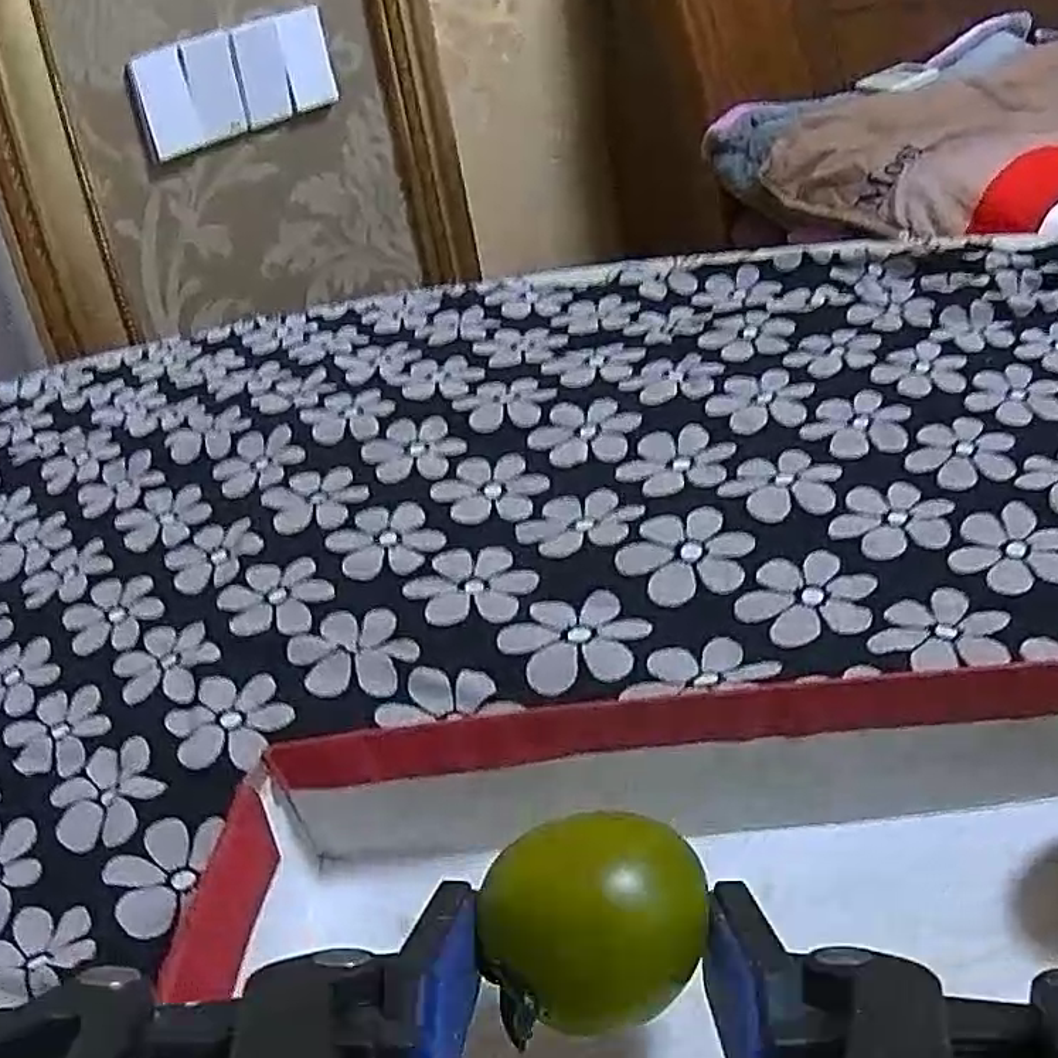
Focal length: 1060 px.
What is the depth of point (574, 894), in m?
0.139
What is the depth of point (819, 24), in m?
1.051
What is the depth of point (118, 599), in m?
0.328
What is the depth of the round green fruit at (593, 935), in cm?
14.7
